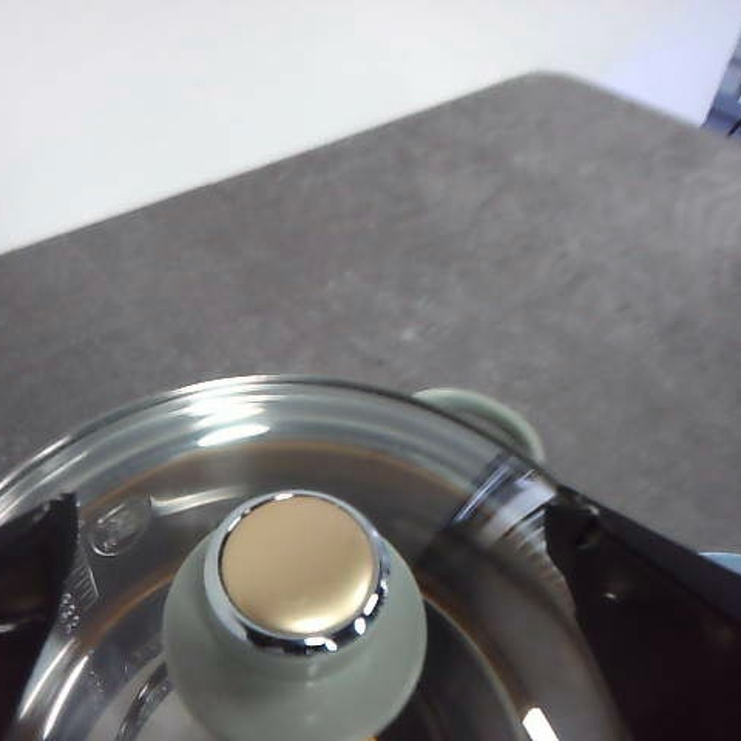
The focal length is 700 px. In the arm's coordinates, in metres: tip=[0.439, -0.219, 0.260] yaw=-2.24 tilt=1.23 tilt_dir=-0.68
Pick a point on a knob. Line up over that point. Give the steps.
Knob: at (295, 610)
Where the gripper would land: (312, 657)
Offset right in the image ≈ -0.004 m
Offset up in the image ≈ 0.010 m
Image right, in the arm's axes = (cos(yaw), sin(yaw)) = (cos(-2.24), sin(-2.24)) = (-0.620, -0.784)
Image up, in the arm's axes = (-sin(yaw), cos(yaw)) = (0.784, -0.620)
Move = offset right * image right + offset up * image up = -0.004 * (-0.620, -0.784) + 0.010 * (0.784, -0.620) = (0.010, -0.003) m
New position = tip + move = (0.439, -0.219) + (0.010, -0.003) = (0.449, -0.222) m
Distance to move = sqrt(0.010^2 + (-0.003)^2) = 0.010 m
Lined up already (within 0.02 m)? 0.010 < 0.02, so yes
